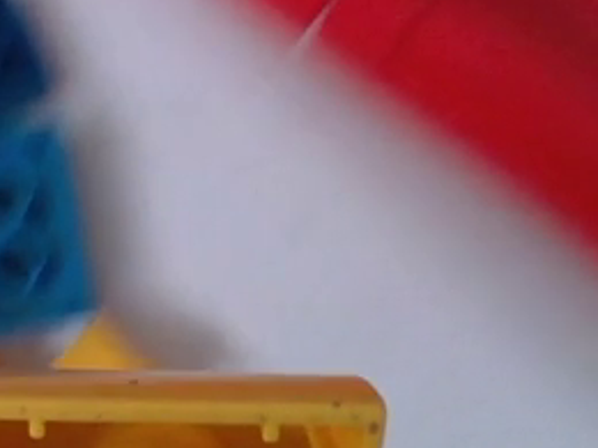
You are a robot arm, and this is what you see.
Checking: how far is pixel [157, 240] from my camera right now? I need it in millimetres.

228 millimetres.

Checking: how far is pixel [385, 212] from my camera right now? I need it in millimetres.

233 millimetres.

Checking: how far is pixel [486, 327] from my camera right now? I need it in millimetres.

233 millimetres.

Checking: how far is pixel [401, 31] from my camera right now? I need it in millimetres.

191 millimetres.

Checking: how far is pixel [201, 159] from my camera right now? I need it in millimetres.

230 millimetres.

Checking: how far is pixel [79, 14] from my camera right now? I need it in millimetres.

230 millimetres.

